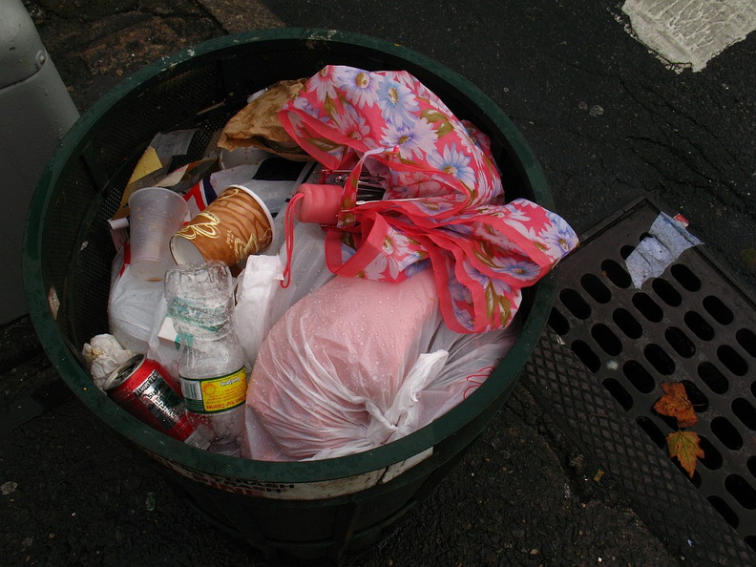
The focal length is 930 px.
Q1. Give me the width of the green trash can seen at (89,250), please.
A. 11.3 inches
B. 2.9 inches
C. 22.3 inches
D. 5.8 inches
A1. C

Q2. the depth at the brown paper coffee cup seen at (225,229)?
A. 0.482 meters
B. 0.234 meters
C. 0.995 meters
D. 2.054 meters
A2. C

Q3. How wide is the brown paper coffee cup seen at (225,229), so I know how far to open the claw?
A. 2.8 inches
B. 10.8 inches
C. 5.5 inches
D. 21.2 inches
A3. A

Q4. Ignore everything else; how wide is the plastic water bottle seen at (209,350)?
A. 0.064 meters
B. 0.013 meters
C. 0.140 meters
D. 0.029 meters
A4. A

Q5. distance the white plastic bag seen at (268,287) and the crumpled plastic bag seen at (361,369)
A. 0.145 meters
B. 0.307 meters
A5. A

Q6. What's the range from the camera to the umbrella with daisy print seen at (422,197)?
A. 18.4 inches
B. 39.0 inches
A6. B

